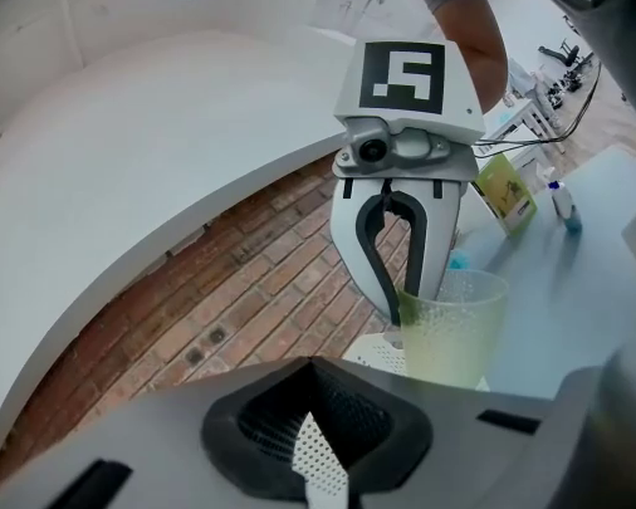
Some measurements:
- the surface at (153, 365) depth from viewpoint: 11.8 inches
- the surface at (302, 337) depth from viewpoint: 17.6 inches
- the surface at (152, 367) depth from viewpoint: 11.7 inches
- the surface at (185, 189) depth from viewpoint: 13.6 inches
